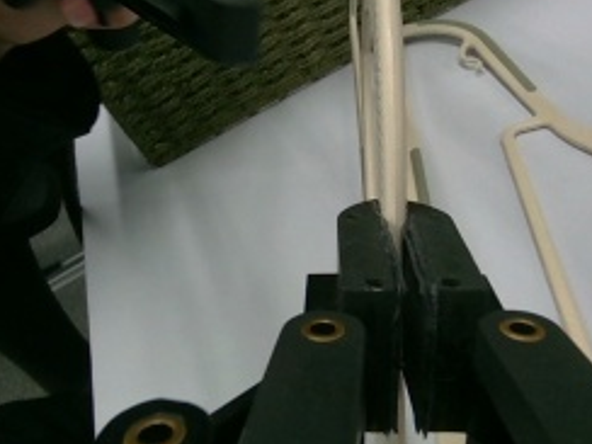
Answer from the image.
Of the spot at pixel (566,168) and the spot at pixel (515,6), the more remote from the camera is the spot at pixel (515,6).
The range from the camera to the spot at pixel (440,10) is 38.7cm.
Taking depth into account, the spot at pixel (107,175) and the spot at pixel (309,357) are 38.8cm apart.
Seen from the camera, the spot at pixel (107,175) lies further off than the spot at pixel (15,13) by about 19.9cm.
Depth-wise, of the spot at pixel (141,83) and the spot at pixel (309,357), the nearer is the spot at pixel (309,357).
